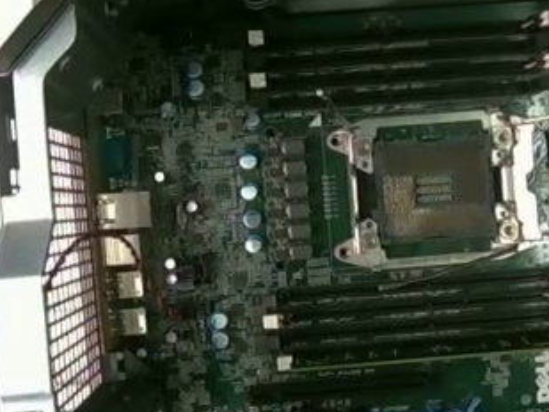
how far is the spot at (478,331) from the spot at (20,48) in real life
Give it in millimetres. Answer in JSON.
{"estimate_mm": 249}
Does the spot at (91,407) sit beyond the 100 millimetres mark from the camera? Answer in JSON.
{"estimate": true}
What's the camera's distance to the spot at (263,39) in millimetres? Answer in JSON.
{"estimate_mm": 341}
